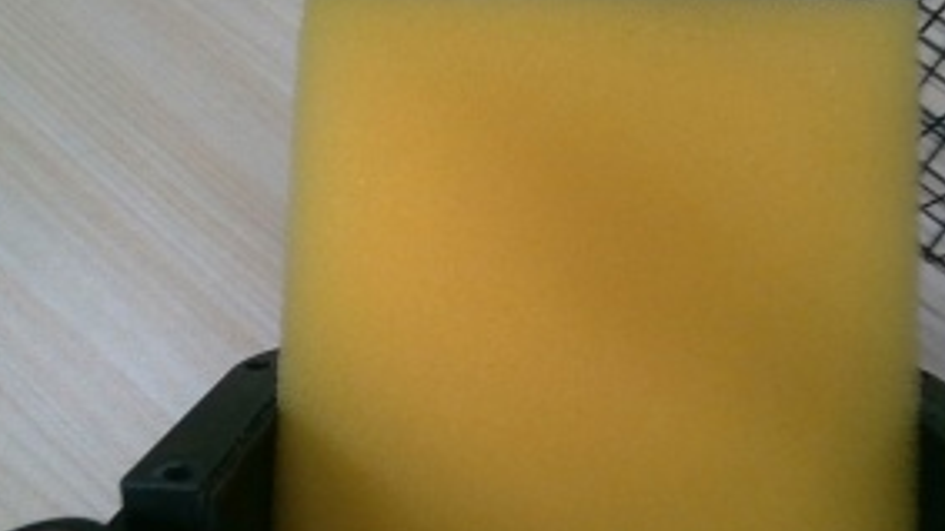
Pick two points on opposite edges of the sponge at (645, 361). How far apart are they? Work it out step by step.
True size: about 6.7 cm
Opposite edges: (282, 357), (913, 364)
Apparent size = sqrt((913 - 282)^2 + (364 - 357)^2) = 631 px
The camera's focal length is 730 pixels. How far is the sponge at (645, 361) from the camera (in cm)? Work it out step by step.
Depth = focal length * true size / apparent size = 730 * 6.7 / 631 = 7.8 cm
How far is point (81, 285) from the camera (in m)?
0.182
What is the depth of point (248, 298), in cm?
18.0
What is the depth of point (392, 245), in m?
0.075
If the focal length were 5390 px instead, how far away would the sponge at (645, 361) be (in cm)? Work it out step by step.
Depth = focal length * true size / apparent size = 5390 * 6.7 / 631 = 57.2 cm
